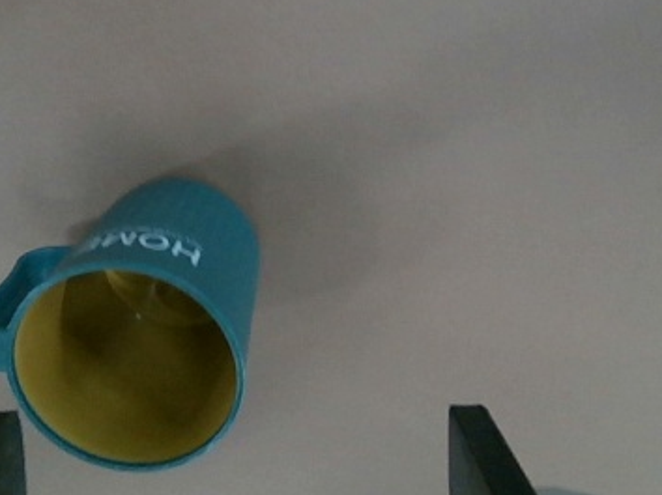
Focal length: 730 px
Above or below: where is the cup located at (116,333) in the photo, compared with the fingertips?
above
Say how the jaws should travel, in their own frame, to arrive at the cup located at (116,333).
left 61 mm, down 34 mm, forward 149 mm
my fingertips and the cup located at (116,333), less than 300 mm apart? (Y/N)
Y
